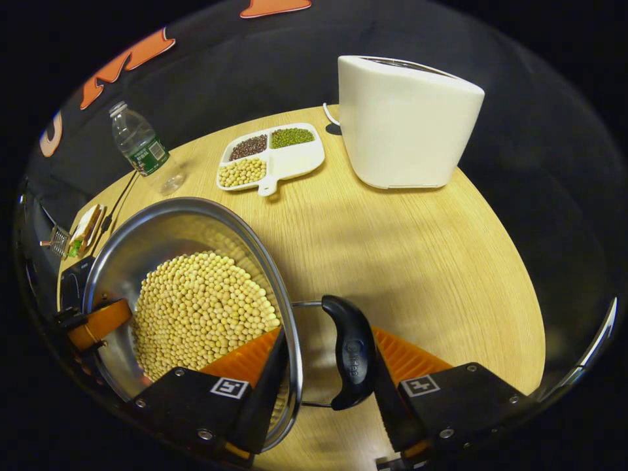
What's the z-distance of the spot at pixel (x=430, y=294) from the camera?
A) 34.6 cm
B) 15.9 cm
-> B
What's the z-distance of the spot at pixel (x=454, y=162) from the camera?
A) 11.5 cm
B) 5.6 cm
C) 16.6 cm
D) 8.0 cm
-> C
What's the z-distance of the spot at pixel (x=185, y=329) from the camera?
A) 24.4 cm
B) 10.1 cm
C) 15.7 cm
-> C
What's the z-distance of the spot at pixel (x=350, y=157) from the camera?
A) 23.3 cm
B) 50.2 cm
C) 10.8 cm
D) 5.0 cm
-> A
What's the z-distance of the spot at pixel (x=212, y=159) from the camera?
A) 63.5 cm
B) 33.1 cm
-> B
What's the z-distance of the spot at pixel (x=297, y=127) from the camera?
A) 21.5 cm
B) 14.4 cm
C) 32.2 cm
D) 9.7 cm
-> C
